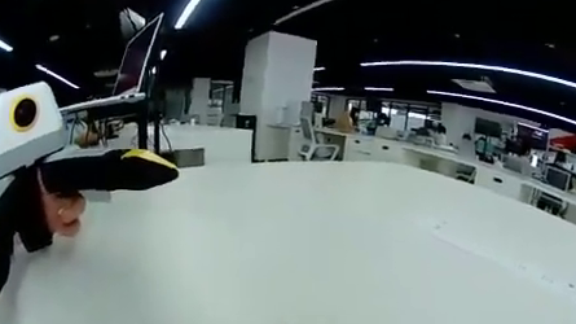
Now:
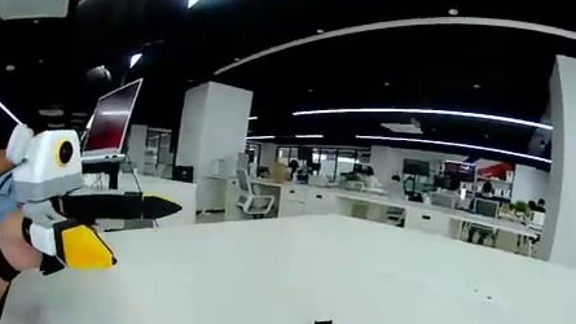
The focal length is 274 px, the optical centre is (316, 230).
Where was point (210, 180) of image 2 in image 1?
[273, 129]
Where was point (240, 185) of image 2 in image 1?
[303, 134]
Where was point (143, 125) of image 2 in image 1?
[206, 77]
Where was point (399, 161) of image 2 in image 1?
[471, 120]
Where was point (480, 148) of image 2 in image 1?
[554, 116]
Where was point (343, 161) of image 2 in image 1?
[414, 116]
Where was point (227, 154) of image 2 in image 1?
[289, 103]
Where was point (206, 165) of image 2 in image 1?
[269, 113]
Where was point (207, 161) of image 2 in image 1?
[270, 109]
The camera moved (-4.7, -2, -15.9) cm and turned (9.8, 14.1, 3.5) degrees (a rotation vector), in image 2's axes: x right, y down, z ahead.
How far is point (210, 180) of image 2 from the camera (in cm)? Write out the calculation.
Match in image 1: (273, 129)
Lens distortion: too large to triangulate
Estimated depth ≈ 487.8 cm
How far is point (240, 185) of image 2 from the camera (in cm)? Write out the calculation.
Match in image 1: (303, 134)
Lens distortion: small
Corrected for the turn = (303, 134) rotated by (-9.8, -14.1, -3.5) degrees = (231, 184)
Shift in x = 231 − 240 = -9 px, too small to triangulate
Estimated depth ≈ 387.1 cm
